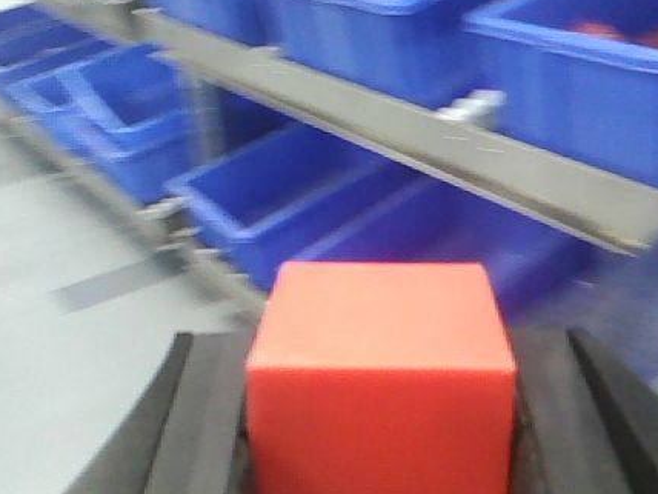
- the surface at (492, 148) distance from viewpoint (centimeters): 94.0
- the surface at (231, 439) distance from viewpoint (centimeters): 9.5
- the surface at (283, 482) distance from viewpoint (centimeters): 10.2
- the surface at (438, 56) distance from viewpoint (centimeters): 100.8
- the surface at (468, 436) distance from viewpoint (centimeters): 9.9
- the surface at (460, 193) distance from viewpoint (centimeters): 154.4
